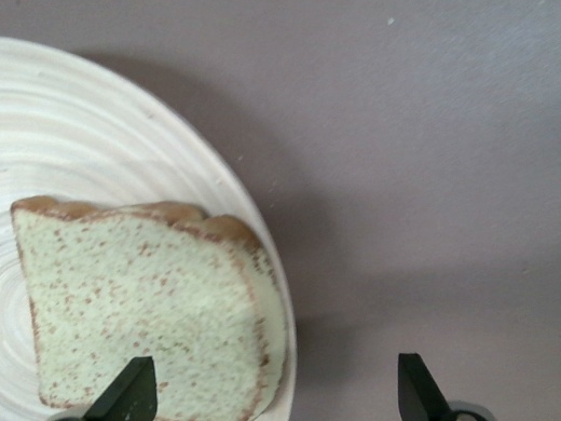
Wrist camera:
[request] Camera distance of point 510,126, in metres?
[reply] Approximately 0.20 metres.
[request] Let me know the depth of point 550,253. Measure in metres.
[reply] Somewhere near 0.20 metres.
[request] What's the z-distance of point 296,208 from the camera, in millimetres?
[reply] 225 millimetres or so.
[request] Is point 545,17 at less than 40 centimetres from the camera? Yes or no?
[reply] yes
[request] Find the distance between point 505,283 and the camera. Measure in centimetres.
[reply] Somewhere near 21 centimetres.
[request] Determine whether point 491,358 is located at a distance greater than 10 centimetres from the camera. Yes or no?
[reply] yes
